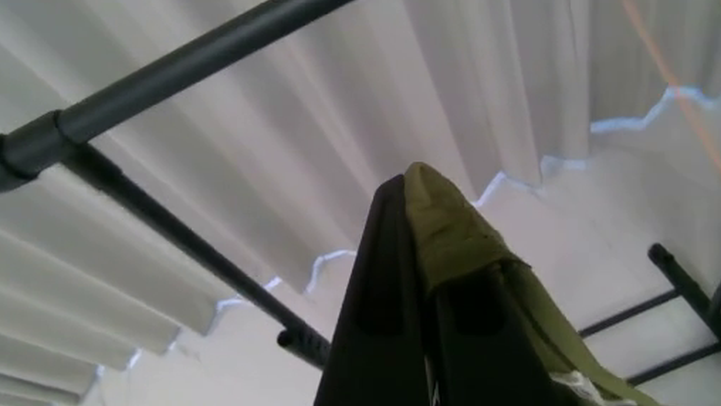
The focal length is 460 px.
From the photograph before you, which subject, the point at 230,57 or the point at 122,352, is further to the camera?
the point at 122,352

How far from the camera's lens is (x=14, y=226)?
1110mm

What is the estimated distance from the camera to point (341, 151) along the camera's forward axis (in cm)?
122.5

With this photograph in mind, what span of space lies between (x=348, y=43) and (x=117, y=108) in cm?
76.4

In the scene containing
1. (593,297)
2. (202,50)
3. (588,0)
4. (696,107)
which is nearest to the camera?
(202,50)

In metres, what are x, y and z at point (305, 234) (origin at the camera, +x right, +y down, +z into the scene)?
(-0.170, 0.102, 1.476)

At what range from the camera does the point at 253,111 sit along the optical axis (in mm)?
1070

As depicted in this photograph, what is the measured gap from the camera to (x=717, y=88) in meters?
1.33

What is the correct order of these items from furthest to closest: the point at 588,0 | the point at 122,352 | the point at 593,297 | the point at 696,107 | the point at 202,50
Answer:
the point at 122,352 → the point at 696,107 → the point at 593,297 → the point at 588,0 → the point at 202,50

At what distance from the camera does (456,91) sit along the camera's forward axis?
45.91 inches

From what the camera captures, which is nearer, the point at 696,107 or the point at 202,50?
the point at 202,50

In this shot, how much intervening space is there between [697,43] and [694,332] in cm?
79.7

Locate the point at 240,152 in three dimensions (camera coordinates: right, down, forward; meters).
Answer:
(-0.301, -0.129, 1.172)

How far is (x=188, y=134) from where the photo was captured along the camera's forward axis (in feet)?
3.57

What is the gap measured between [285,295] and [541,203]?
0.88 metres

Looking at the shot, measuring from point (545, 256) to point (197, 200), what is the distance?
3.171ft

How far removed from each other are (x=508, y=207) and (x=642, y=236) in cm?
37.1

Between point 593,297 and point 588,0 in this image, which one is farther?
point 593,297

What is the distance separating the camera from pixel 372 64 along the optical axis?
1.06 metres

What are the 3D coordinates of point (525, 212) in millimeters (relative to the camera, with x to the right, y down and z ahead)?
(512, 28, 1392)

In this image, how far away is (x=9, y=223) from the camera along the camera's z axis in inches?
43.24

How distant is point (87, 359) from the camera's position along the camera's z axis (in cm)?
154.6

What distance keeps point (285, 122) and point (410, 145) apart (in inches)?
14.39
